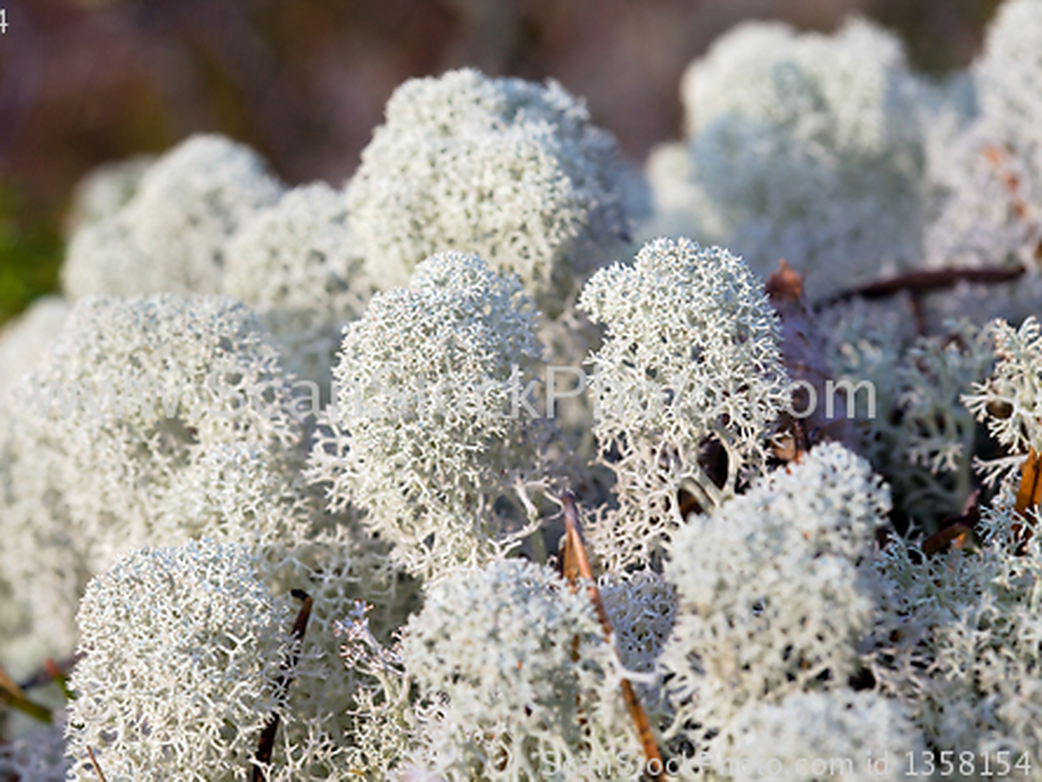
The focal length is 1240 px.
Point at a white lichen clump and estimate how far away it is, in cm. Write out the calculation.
Position in the image: (125, 435)
Edges: (1, 560), (249, 311)
Size in pixels = √((249 − 1)² + (560 − 311)²) = 351 px
Actual size ≈ 6.4 cm
Distance = focal length × actual size / size in pixels = 1240 × 6.4 / 351 = 22.6 cm
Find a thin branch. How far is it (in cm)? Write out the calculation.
Position in the image: (282, 689)
Edges: (256, 780), (306, 592)
Size in pixels = √((306 − 256)² + (780 − 592)²) = 195 px
Actual size ≈ 3.0 cm
Distance = focal length × actual size / size in pixels = 1240 × 3.0 / 195 = 19.1 cm
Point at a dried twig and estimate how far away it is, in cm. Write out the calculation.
Position in the image: (585, 574)
Edges: (562, 496), (658, 780)
Size in pixels = √((658 − 562)² + (780 − 496)²) = 300 px
Actual size ≈ 4.6 cm
Distance = focal length × actual size / size in pixels = 1240 × 4.6 / 300 = 19.0 cm
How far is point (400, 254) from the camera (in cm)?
22.7
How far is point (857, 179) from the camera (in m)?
0.328
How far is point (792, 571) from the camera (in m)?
0.161
